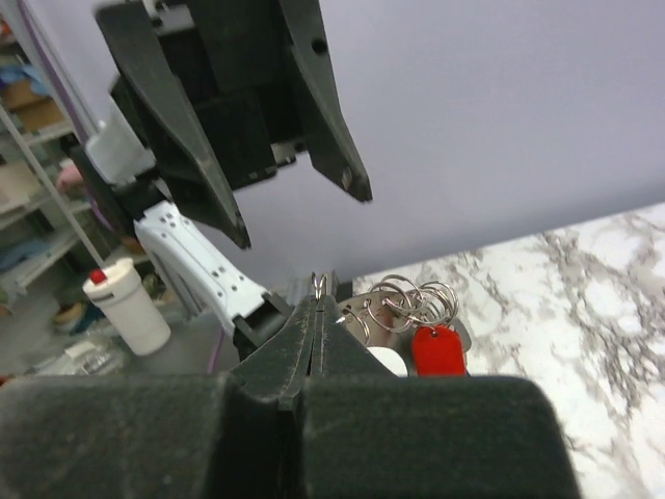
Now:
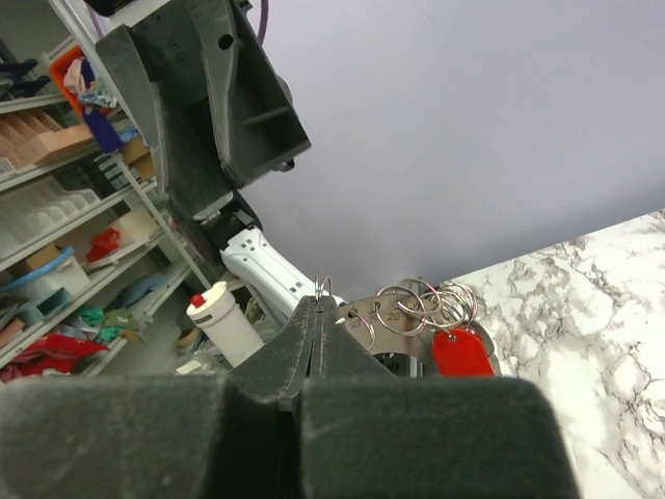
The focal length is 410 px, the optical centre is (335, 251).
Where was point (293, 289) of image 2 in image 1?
[215, 273]
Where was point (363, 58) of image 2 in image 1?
hidden
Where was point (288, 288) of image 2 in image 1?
[209, 271]
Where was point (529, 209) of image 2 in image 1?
[440, 218]
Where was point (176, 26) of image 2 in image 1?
moved
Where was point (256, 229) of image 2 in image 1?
[177, 208]
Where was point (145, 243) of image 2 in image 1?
[24, 204]
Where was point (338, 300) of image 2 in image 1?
[259, 290]
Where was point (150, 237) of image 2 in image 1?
[30, 197]
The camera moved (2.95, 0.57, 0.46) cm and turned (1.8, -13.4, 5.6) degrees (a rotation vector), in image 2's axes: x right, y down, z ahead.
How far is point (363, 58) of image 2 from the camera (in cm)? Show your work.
In image 1: hidden, so can't triangulate
Estimated depth ≈ 61.5 cm
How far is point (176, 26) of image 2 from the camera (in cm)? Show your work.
In image 1: it moved, so can't triangulate
Estimated depth ≈ 21.4 cm
